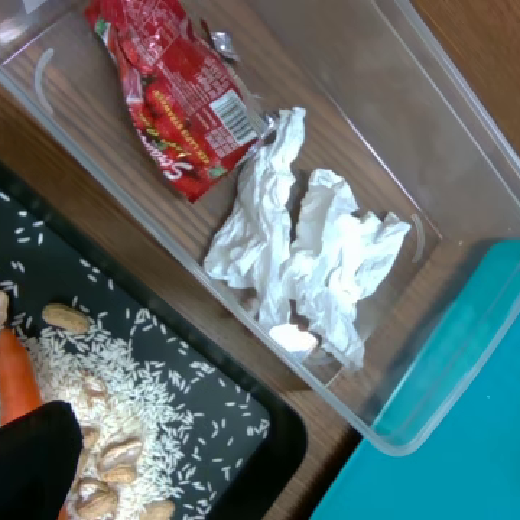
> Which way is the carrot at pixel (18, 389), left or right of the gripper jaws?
It's left for the carrot at pixel (18, 389).
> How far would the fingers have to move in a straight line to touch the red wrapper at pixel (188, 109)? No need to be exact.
It's 9 in.
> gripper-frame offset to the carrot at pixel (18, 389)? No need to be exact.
Move 6 in left, 4 in down and 5 in forward.
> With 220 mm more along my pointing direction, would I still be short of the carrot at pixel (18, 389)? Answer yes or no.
no
